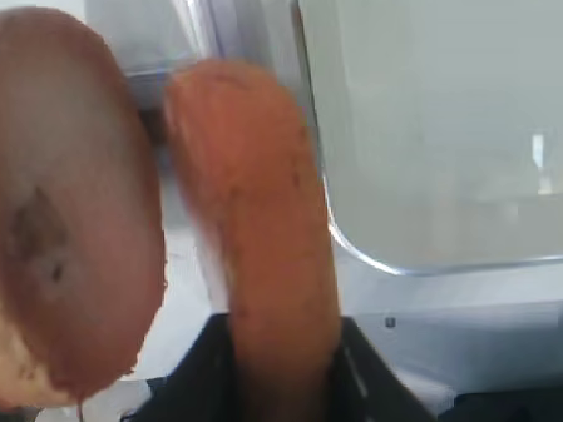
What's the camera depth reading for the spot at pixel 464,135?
Somewhere near 0.192 m.
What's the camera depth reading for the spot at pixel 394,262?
Somewhere near 0.193 m.
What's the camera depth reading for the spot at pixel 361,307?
Somewhere near 0.232 m.
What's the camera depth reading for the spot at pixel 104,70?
Somewhere near 0.166 m.
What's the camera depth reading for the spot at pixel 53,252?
Somewhere near 0.131 m.
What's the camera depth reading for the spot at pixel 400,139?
Somewhere near 0.195 m.
